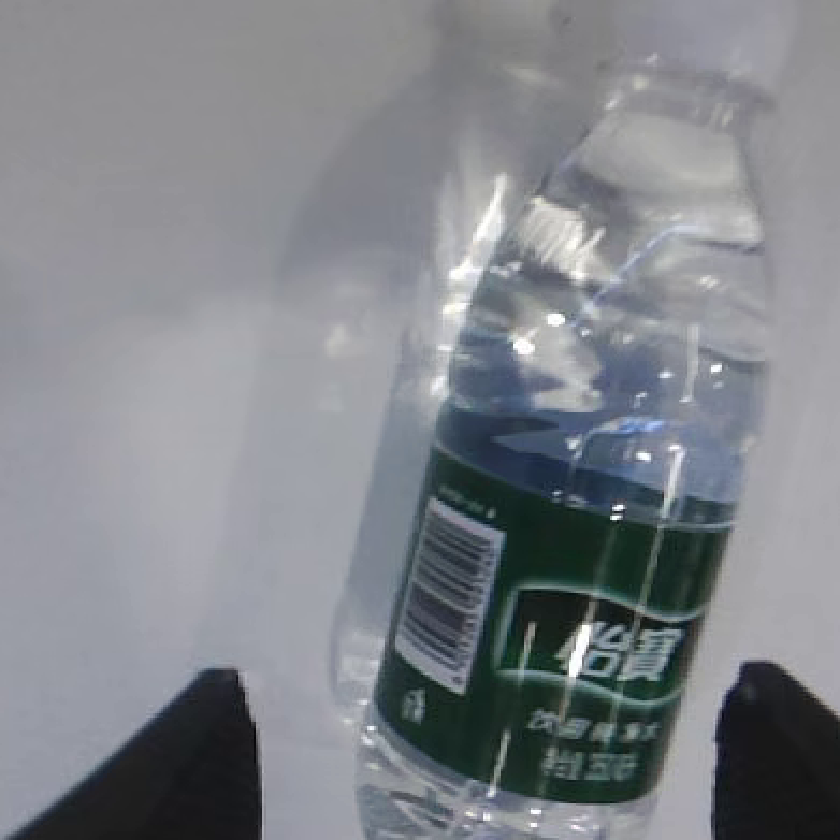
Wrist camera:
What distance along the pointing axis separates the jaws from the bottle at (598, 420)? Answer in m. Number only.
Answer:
0.07
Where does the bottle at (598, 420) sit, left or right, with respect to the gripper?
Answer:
right
